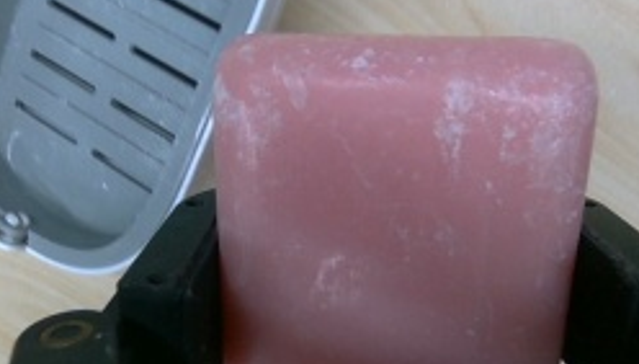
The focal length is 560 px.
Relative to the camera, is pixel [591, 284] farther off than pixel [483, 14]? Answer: no
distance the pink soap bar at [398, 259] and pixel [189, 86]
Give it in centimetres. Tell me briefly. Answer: It comes to 9.9cm.
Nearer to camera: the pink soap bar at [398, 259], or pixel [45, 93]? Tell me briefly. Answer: Pretty sure it's the pink soap bar at [398, 259].
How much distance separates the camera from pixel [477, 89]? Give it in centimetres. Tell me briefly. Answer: 6.9cm.
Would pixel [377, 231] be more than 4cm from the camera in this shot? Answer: yes
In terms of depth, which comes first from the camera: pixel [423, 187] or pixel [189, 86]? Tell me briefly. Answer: That's pixel [423, 187].
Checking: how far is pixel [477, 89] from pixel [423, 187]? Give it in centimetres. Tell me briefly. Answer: It comes to 1.4cm.
